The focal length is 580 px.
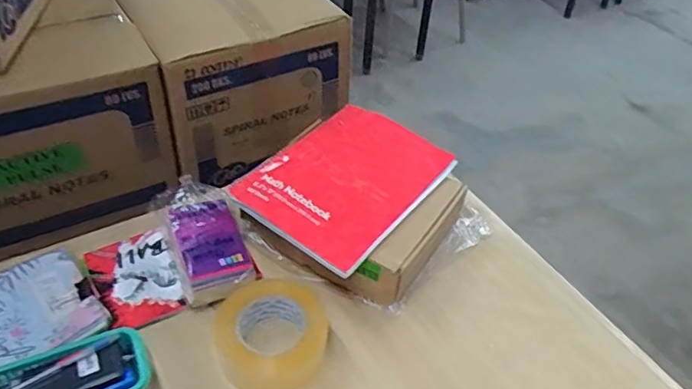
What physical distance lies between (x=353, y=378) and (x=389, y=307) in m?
0.119

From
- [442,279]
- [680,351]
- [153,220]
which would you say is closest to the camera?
[442,279]

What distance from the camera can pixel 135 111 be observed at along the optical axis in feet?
3.073

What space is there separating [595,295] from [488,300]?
170.5 centimetres

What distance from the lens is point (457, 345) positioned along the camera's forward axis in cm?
76.0

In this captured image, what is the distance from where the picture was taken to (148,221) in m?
0.917

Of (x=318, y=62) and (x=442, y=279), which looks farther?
(x=318, y=62)

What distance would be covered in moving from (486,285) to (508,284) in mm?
37

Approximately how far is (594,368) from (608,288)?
1.744 m

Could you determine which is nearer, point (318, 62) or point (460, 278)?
point (460, 278)

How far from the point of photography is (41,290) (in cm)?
77.1

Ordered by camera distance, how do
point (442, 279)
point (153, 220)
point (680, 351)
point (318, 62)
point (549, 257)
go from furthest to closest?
point (549, 257), point (680, 351), point (318, 62), point (153, 220), point (442, 279)

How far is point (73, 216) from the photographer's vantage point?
100.9cm

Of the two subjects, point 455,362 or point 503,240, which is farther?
point 503,240

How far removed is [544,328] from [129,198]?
2.401ft

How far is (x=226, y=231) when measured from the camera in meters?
0.823

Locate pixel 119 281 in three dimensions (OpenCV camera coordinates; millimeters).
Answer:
(-314, 120, 813)

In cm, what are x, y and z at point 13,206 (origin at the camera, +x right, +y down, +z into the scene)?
(-53.7, 1.9, 95.0)

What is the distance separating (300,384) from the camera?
703 millimetres

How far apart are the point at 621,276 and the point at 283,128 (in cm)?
185.1

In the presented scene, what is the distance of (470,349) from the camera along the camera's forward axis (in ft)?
2.485

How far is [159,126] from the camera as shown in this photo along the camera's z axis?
3.210 ft

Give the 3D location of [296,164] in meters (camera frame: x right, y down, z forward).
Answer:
(-0.075, -0.046, 0.884)
